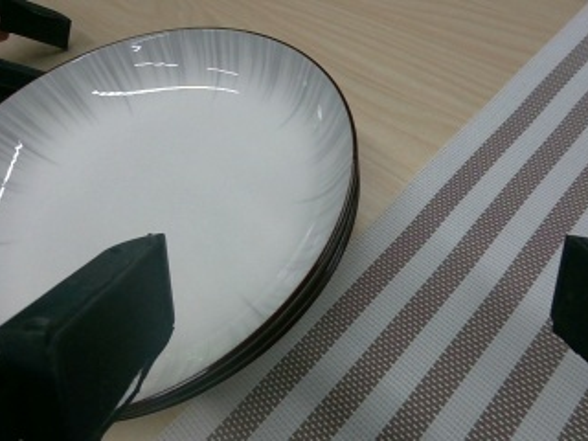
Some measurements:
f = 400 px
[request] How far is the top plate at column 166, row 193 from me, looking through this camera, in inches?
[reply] About 8.3 in.
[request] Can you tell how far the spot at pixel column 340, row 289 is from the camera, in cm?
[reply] The spot at pixel column 340, row 289 sits about 17.1 cm away.
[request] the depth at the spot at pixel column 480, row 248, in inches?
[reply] I'd say 6.6 in.
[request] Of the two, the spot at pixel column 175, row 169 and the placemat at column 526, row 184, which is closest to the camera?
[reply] That's the placemat at column 526, row 184.
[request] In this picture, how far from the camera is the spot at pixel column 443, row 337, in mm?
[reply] The depth is 153 mm.
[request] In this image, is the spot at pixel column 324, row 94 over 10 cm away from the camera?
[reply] yes
